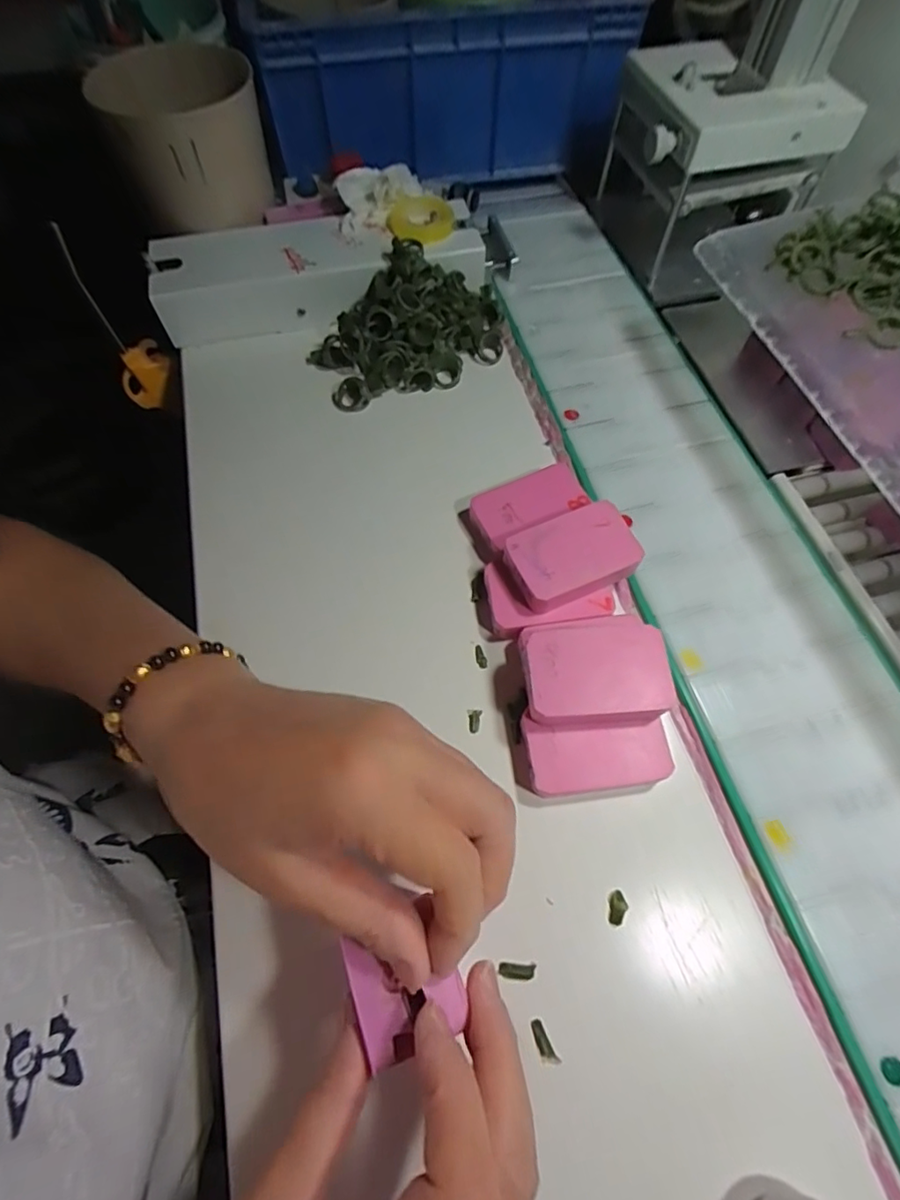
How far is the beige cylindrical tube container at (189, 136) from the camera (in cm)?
40.5
